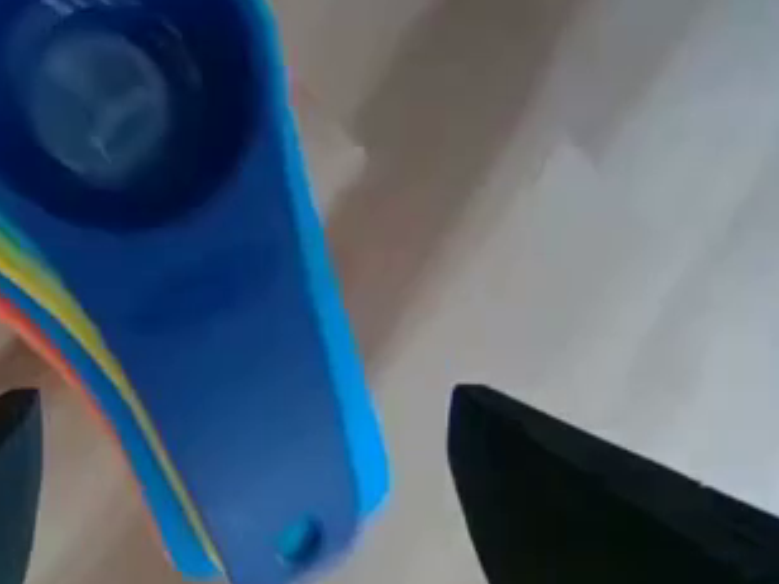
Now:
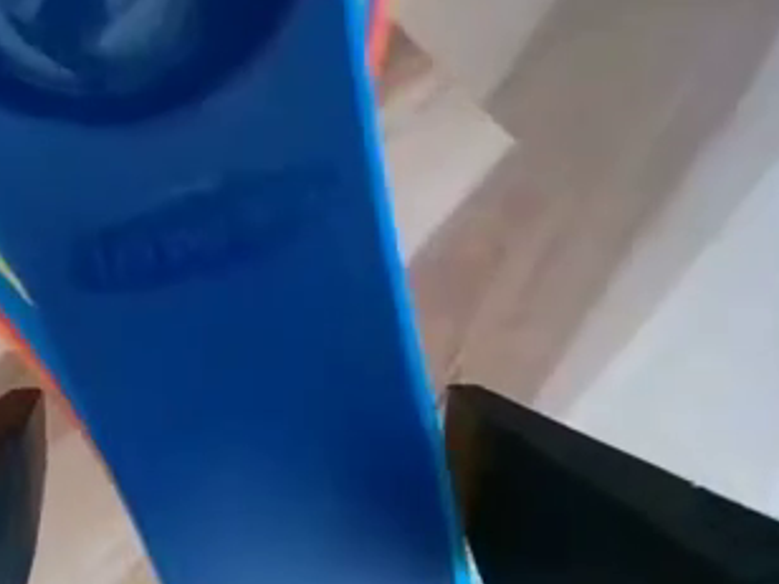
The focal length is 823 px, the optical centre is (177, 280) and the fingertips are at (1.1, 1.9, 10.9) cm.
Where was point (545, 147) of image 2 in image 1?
[390, 158]
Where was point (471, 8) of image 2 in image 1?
[338, 54]
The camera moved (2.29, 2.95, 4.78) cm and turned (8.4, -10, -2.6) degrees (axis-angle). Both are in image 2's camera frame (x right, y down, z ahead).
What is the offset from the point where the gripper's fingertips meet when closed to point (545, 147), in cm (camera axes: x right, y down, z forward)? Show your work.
Same point in image 1: (390, 158)
Lens distortion: small
Corrected for the turn = (390, 158) rotated by (-8.4, 10, 2.6) degrees = (552, 290)
Disparity in y = 290 - 147 = 143 px
Pixels from centre = 290 - 280 = 10 px
Depth = (focal length * move down - pixels from centre * move ahead) / disparity = (823 * 2.95 - 10 * 4.78) / 143 = (2427.85 - 47.8) / 143 = 2380.05 / 143 = 16.6 cm
Right of the camera = (x - centre x) * depth / focal length = (545 - 177) * 16.6 / 823 = 7.4 cm
Down from the camera = (y - centre y) * depth / focal length = (147 - 280) * 16.6 / 823 = -2.7 cm
From the fingertips = (right, down, depth) - fingertips = (7.4, -2.7, 16.6) - (1.1, 1.9, 10.9) = (6.3, -4.6, 5.7) cm
Between the fingers? no
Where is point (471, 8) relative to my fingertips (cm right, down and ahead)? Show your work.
Same point in image 1: (338, 54)
Lens distortion: small
Corrected for the turn = (338, 54) rotated by (-8.4, 10, 2.6) degrees = (495, 183)
Disparity in y = 183 - 8 = 175 px
Pixels from centre = 183 - 280 = -97 px
Depth = (focal length * move down - pixels from centre * move ahead) / disparity = (823 * 2.95 - (-97) * 4.78) / 175 = (2427.85 - (-463.66)) / 175 = 2891.51 / 175 = 16.5 cm
Right of the camera = (x - centre x) * depth / focal length = (471 - 177) * 16.5 / 823 = 5.9 cm
Down from the camera = (y - centre y) * depth / focal length = (8 - 280) * 16.5 / 823 = -5.5 cm
From the fingertips = (right, down, depth) - fingertips = (5.9, -5.5, 16.5) - (1.1, 1.9, 10.9) = (4.8, -7.4, 5.6) cm
Between the fingers? no
